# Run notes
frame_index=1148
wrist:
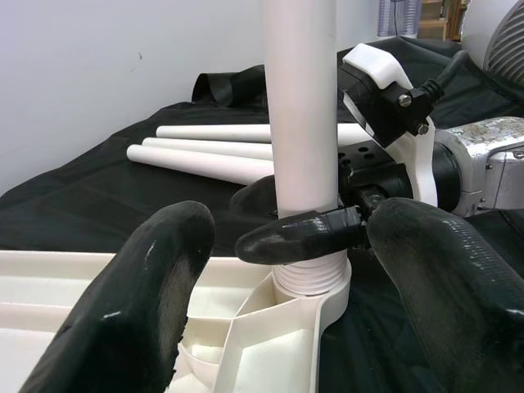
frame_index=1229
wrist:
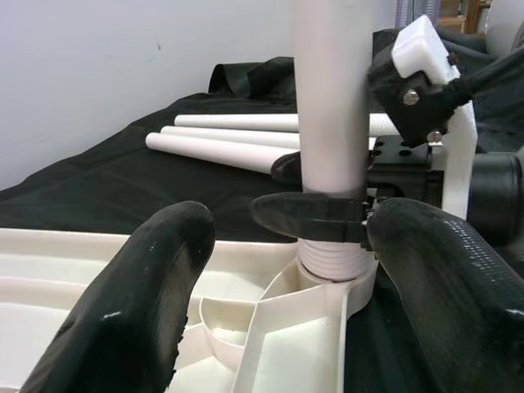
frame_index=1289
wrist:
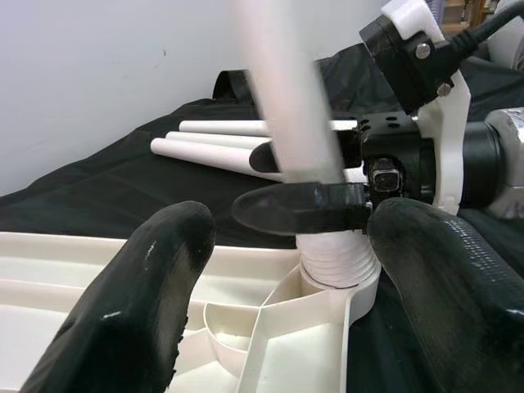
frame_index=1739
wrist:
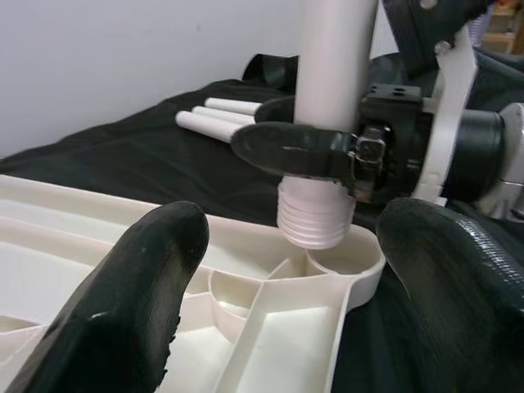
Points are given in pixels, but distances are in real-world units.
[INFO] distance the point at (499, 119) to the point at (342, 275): 12.5 centimeters
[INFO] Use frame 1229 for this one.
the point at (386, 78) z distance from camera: 13.6 centimeters
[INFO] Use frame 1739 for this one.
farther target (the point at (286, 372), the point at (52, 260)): the point at (52, 260)
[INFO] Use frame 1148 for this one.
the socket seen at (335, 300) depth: 22.5 centimeters
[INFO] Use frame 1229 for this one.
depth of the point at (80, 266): 27.9 centimeters
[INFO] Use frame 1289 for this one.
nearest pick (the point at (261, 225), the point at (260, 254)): the point at (261, 225)
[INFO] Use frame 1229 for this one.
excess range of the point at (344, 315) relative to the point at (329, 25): 5.6 centimeters
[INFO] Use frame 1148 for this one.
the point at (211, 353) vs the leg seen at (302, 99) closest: the leg seen at (302, 99)
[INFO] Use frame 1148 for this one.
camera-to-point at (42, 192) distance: 47.5 centimeters
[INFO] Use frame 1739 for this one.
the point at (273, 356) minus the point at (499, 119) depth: 3.7 centimeters
